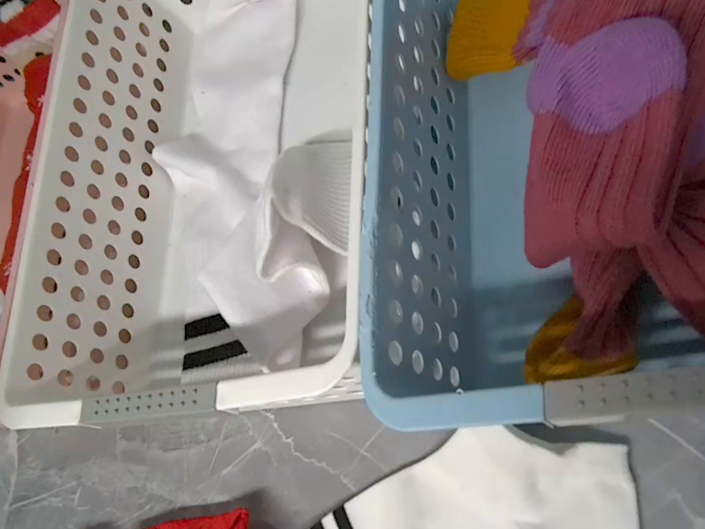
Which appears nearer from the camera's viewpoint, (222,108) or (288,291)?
(288,291)

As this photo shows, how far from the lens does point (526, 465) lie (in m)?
0.240

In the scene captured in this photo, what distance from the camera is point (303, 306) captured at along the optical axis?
0.329 meters

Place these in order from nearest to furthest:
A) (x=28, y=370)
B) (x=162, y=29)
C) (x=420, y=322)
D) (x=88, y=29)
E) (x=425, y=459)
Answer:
(x=420, y=322), (x=425, y=459), (x=28, y=370), (x=88, y=29), (x=162, y=29)

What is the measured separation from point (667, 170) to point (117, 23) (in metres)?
0.356

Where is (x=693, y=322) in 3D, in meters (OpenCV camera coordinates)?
(0.120, 0.019, 0.199)

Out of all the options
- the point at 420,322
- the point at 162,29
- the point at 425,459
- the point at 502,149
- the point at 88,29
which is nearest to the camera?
the point at 420,322

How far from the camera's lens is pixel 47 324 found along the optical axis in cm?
34.9

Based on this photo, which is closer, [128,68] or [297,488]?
[297,488]

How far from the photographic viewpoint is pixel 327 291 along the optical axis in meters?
0.330

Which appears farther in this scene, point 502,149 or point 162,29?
point 162,29

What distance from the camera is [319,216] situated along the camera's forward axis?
0.331 metres

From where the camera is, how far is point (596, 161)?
0.216m

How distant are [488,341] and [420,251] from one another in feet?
0.186

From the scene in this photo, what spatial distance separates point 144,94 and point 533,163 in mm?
286

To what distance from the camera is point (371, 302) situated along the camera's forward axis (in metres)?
0.224

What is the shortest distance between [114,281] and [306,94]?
0.157m

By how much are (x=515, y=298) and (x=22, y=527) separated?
35.7cm

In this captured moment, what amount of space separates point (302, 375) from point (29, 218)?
8.22 inches

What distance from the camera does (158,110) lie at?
17.41 inches

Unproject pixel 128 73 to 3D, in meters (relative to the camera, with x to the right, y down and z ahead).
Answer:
(-0.140, -0.112, 0.428)

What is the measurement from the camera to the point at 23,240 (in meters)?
0.352

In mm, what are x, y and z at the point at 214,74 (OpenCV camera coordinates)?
(-88, -115, 438)
